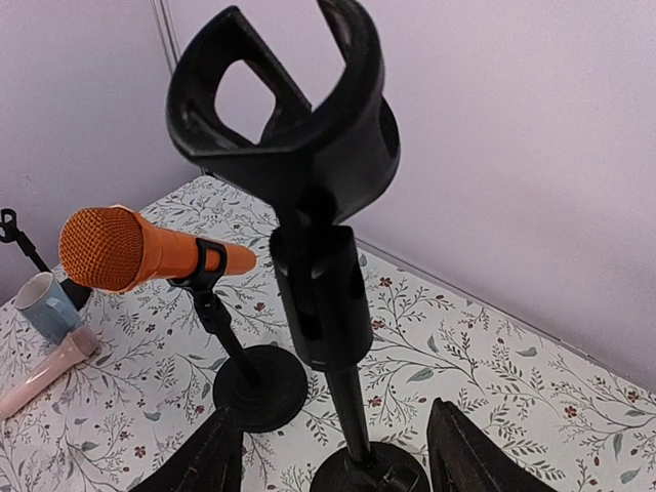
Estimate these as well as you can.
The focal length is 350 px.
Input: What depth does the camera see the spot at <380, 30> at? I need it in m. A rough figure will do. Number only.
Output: 0.34
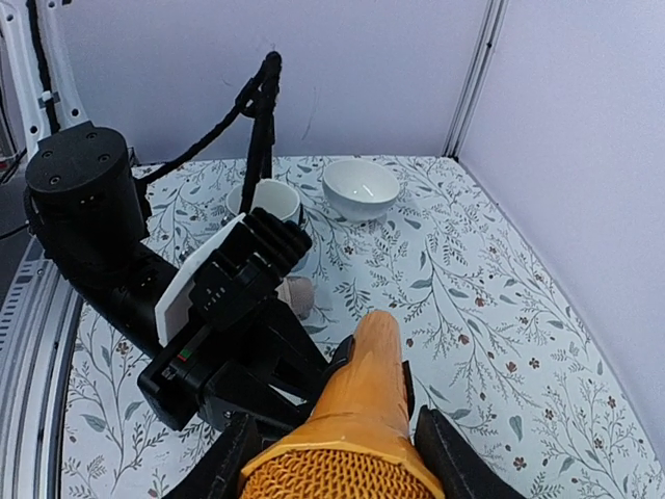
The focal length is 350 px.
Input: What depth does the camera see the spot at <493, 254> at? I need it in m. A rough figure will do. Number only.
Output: 0.54
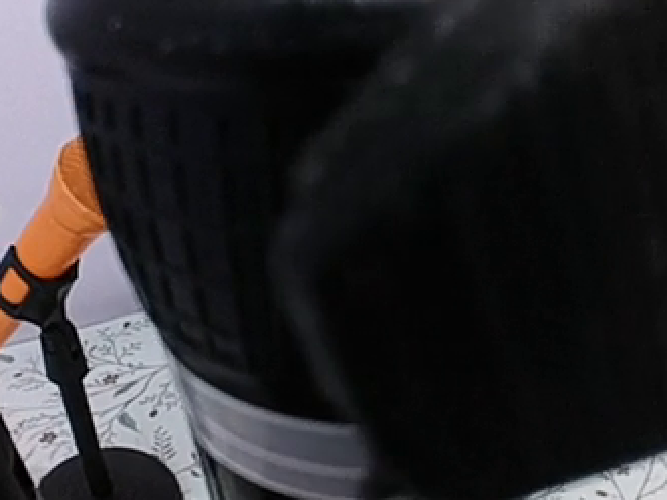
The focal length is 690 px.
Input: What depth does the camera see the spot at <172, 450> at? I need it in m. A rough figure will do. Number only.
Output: 0.52
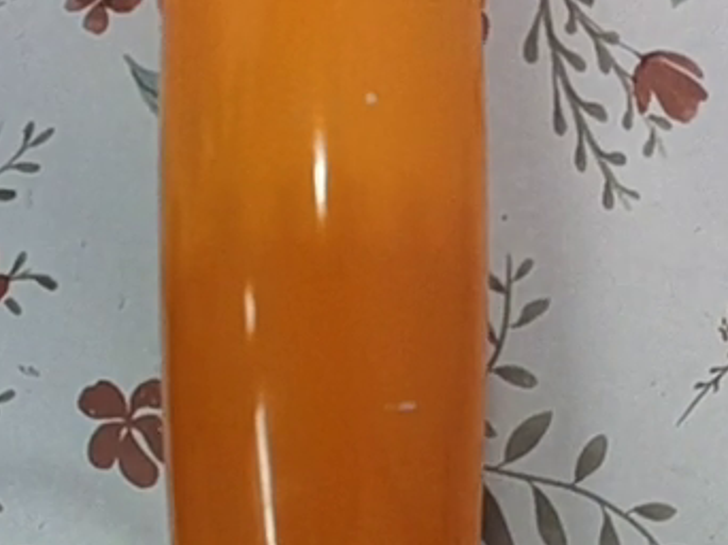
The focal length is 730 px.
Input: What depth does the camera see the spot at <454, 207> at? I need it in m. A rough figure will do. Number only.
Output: 0.06
